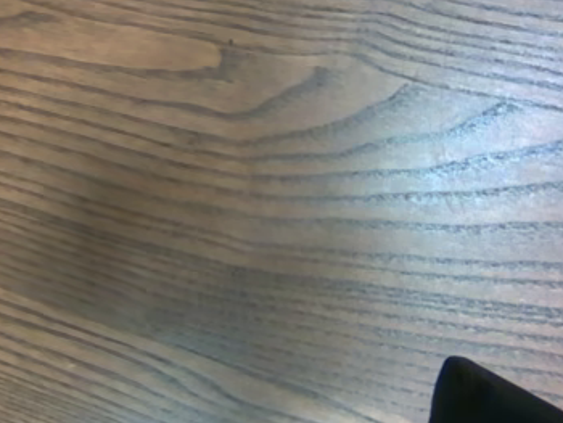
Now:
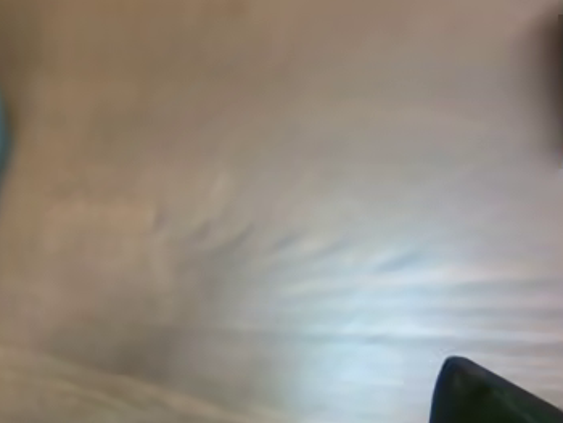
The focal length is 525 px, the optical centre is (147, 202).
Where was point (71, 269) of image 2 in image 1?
[58, 151]
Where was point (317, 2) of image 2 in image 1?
out of view
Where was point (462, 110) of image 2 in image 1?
out of view
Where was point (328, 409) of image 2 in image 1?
out of view
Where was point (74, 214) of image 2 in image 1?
[59, 49]
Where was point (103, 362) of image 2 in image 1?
[118, 311]
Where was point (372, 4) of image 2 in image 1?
out of view
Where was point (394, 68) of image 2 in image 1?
out of view
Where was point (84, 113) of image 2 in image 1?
out of view
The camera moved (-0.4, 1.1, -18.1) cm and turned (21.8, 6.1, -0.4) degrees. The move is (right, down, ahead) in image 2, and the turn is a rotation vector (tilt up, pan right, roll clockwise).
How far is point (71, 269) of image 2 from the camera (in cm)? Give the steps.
In image 1: (58, 151)
Lens distortion: small
Corrected for the turn = (58, 151) rotated by (-21.8, -6.1, 0.4) degrees = (-6, 356)
Disparity in y = 356 - 269 = 87 px
Pixels from centre = 356 - 202 = 154 px
Depth = (focal length · move down - pixels from centre · move ahead) / disparity = (525 · 1.1 - 154 · (-18.1)) / 87 = (577.5 - (-2787.4)) / 87 = 3364.9 / 87 = 38.7 cm
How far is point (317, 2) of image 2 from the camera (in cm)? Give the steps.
In image 1: out of view, so can't triangulate
Depth by eye ≈ 41.2 cm
